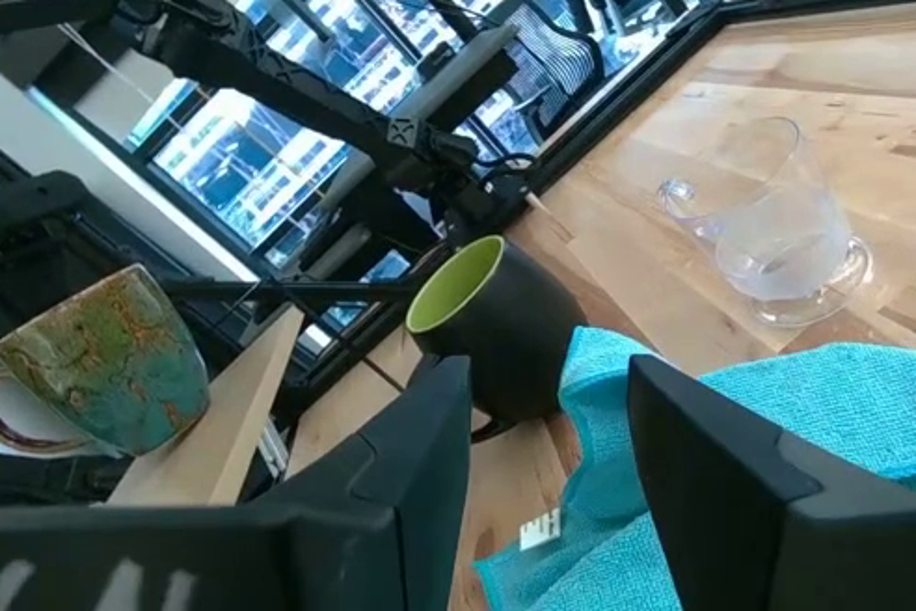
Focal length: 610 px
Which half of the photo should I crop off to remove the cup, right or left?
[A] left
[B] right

[A]

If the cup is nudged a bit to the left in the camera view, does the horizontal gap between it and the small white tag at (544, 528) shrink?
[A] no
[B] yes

[A]

